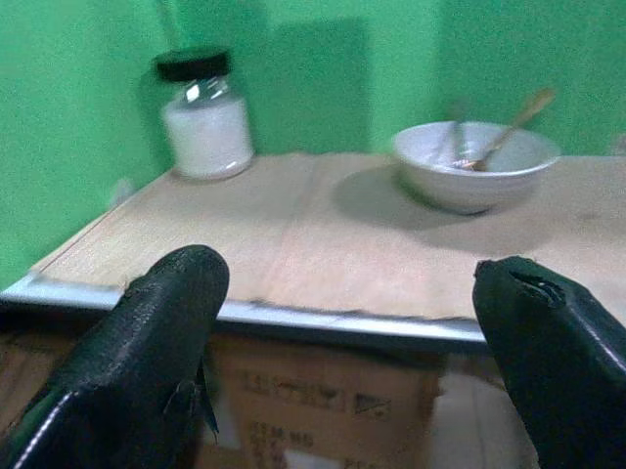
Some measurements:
> distance from camera to the spot at pixel (513,181)? Round it. Write numbers in words.
thirty-five centimetres
> Is the spot at pixel (436,15) nearer to the camera than the spot at pixel (407,302), or the other way round?
the spot at pixel (407,302)
> Tell me the distance between the camera and the spot at pixel (440,249). Round it. Write numbers in words.
thirty-six centimetres
> Say the depth of the spot at pixel (200,106). Round it. Write numbers in words.
forty-eight centimetres
> Which one is closer up, the spot at pixel (524,396) or the spot at pixel (370,454)?
the spot at pixel (524,396)
